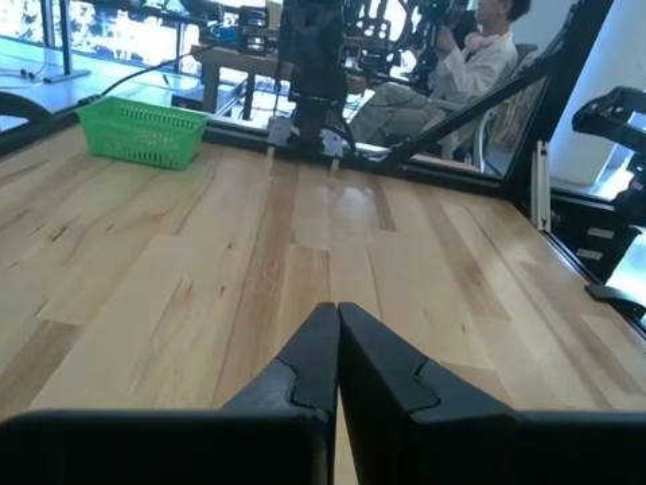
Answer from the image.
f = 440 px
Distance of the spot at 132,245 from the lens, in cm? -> The depth is 39.9 cm.
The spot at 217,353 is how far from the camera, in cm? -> Depth: 30.3 cm.
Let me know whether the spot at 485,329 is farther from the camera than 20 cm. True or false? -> true
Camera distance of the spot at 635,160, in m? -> About 0.791 m.
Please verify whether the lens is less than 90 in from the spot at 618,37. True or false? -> false
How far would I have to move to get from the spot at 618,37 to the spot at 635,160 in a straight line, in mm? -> Around 4090 mm, point to point.
